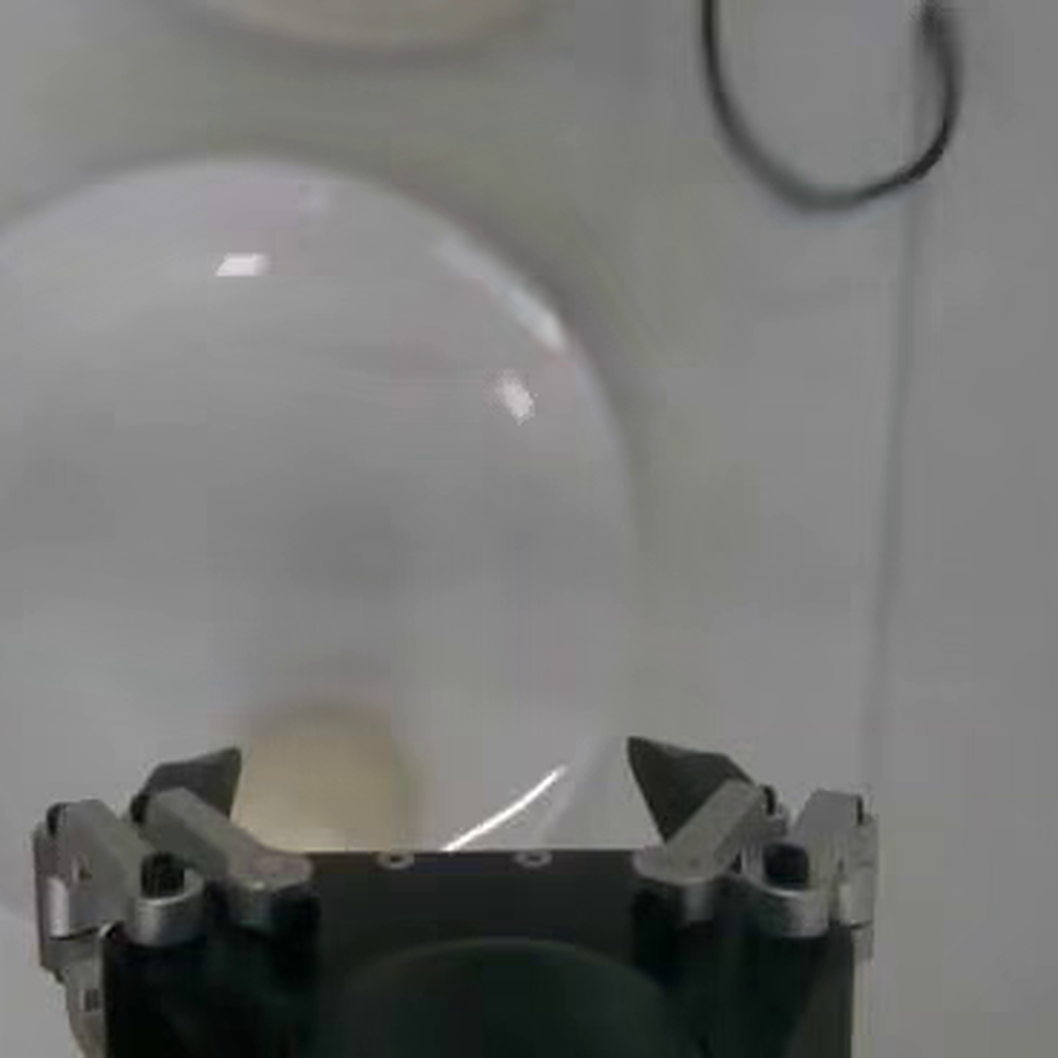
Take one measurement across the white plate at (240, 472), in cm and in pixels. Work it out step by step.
Actual size ≈ 26.5 cm
Opposite edges: (187, 165), (270, 830)
Apparent size = √((270 - 187)² + (830 - 165)²) = 670 px
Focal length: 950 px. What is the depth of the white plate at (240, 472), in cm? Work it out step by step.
Depth = focal length · actual size / apparent size = 950 · 26.5 / 670 = 37.6 cm
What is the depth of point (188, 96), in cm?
38.3
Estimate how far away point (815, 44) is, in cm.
46.3
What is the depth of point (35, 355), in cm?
35.5
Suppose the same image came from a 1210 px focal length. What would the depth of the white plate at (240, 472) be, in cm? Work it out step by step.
Depth = focal length · actual size / apparent size = 1210 · 26.5 / 670 = 47.9 cm
